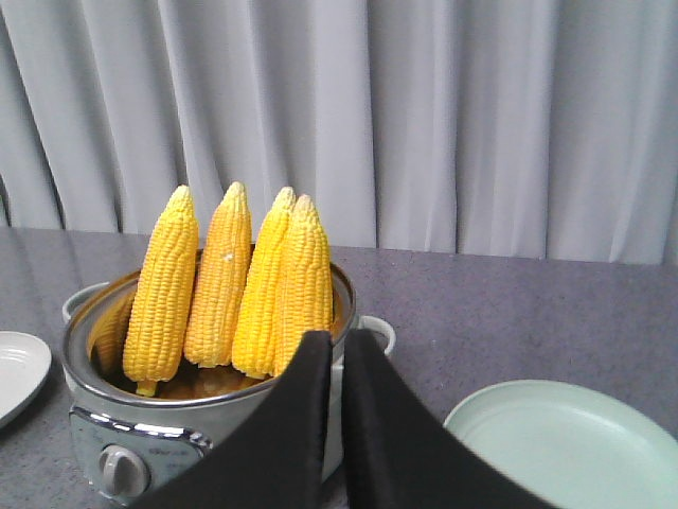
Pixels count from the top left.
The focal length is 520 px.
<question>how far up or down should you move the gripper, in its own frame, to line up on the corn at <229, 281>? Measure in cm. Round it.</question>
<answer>down 14 centimetres</answer>
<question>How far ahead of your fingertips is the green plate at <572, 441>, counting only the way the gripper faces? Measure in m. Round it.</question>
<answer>0.26 metres</answer>
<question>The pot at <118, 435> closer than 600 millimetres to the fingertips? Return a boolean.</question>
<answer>true</answer>
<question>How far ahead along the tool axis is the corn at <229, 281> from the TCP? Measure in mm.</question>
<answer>342 millimetres</answer>
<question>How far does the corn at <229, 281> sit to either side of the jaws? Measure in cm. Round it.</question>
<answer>left 10 centimetres</answer>
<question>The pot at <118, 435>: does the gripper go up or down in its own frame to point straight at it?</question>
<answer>down</answer>
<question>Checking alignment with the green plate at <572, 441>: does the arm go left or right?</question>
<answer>right</answer>
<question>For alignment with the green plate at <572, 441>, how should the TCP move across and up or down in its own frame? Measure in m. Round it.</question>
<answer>right 0.20 metres, then down 0.25 metres</answer>
